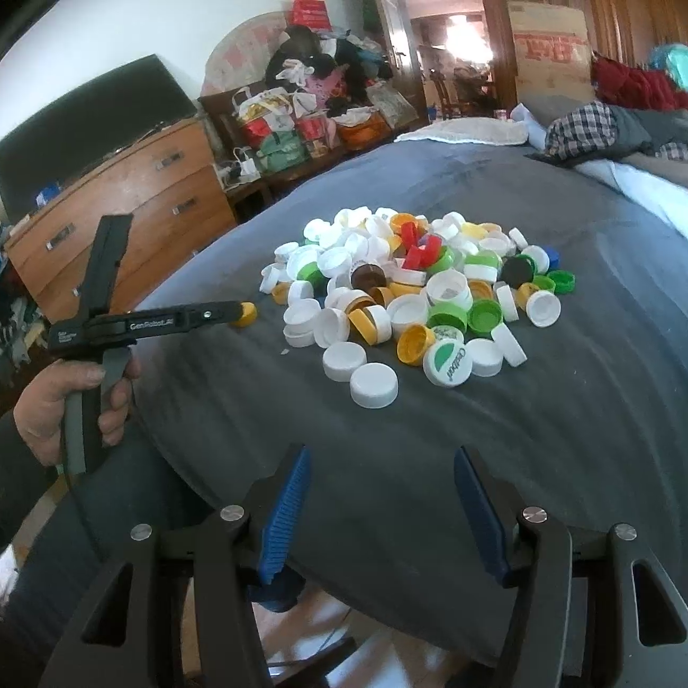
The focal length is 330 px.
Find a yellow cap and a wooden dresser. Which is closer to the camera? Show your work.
Yellow cap: at (416, 337), depth ≈ 23.1 cm
Wooden dresser: at (163, 180), depth ≈ 76.7 cm
Depths: 23.1 < 76.7
Answer: yellow cap
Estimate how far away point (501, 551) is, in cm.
6.5
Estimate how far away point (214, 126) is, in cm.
106.5
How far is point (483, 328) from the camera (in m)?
0.240
